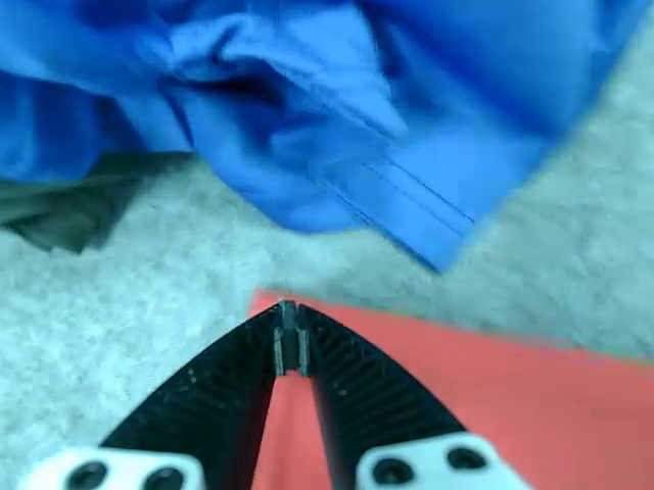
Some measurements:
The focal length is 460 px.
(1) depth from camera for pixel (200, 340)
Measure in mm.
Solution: 144
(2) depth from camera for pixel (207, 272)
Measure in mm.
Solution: 142
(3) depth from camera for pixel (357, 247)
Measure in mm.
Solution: 143
